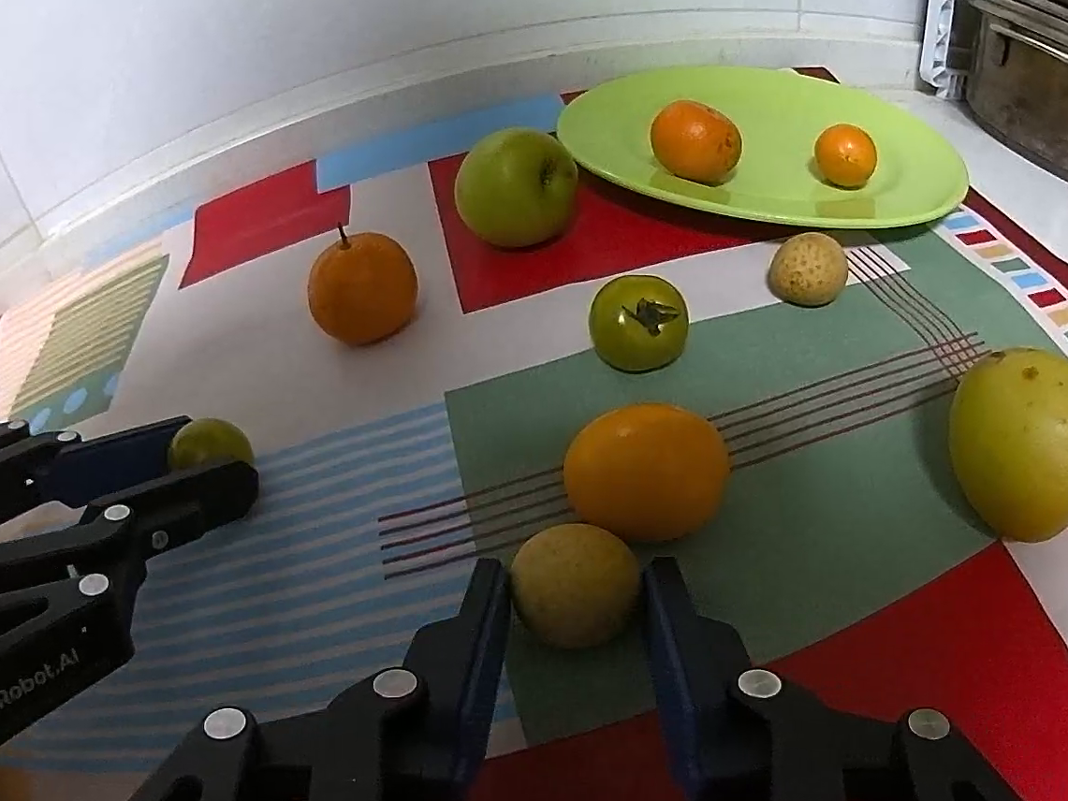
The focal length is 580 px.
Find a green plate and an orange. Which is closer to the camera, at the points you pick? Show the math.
Green plate: at (782, 110), depth ≈ 30.2 cm
Orange: at (647, 470), depth ≈ 12.2 cm
Comparison: 12.2 < 30.2
Closer: orange
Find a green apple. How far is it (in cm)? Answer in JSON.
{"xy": [517, 179], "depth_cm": 20.0}
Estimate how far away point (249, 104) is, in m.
0.282
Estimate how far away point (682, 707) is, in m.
0.075
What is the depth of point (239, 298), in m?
0.235
